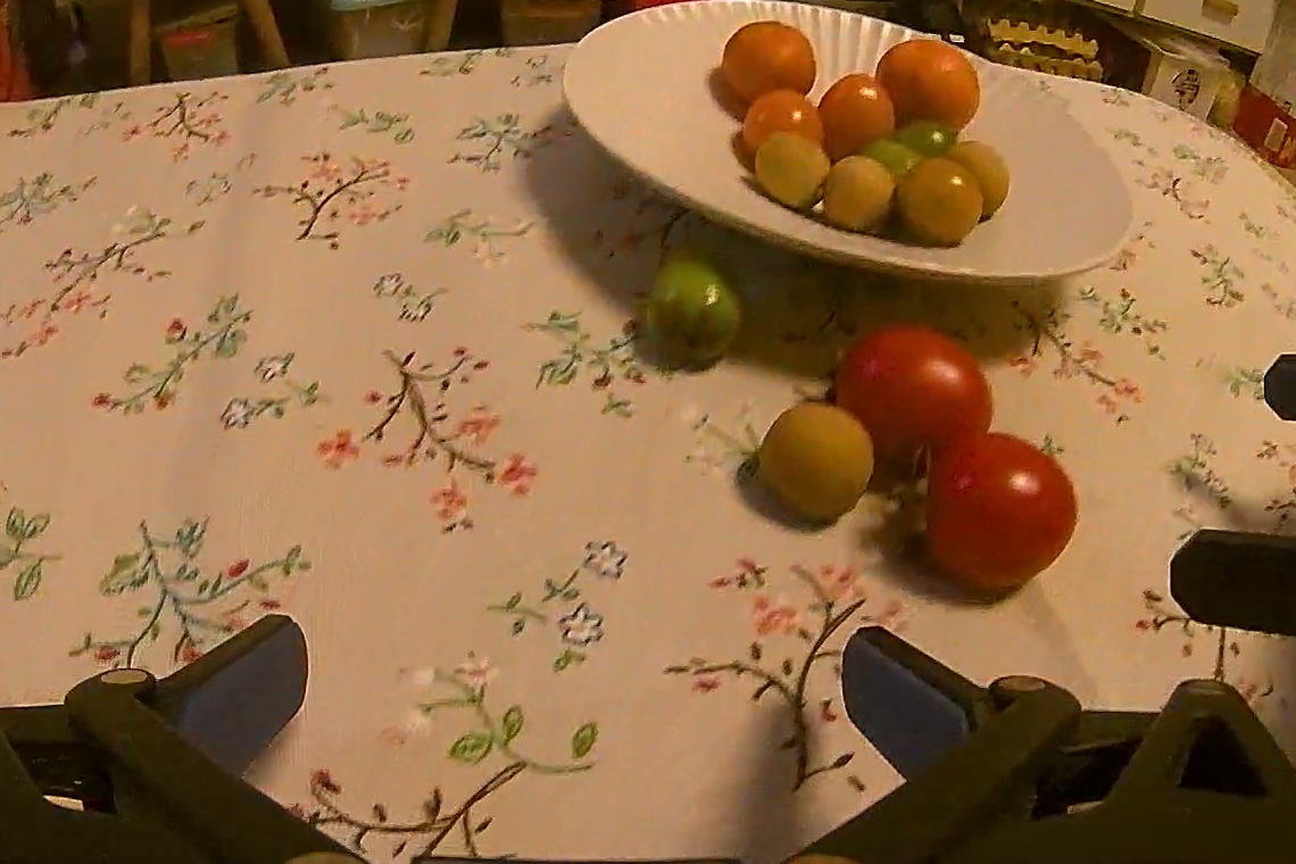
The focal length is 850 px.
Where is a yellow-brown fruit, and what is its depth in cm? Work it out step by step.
Pixel: (817, 459)
Edge pixels: (786, 511), (845, 411)
Apparent size = sqrt((845 - 786)^2 + (511 - 411)^2) = 116 px
Physical size: about 2.7 cm
Depth = focal length * physical size / apparent size = 850 * 2.7 / 116 = 19.8 cm
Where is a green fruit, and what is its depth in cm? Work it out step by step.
Pixel: (692, 314)
Edge pixels: (667, 361), (714, 269)
Apparent size = sqrt((714 - 667)^2 + (361 - 269)^2) = 103 px
Physical size: about 2.8 cm
Depth = focal length * physical size / apparent size = 850 * 2.8 / 103 = 23.1 cm
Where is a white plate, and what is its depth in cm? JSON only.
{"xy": [658, 135], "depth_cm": 28.2}
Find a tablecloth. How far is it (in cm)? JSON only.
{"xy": [147, 363], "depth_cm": 22.2}
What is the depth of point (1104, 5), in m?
1.153
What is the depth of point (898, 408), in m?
0.192
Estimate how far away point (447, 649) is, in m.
0.171
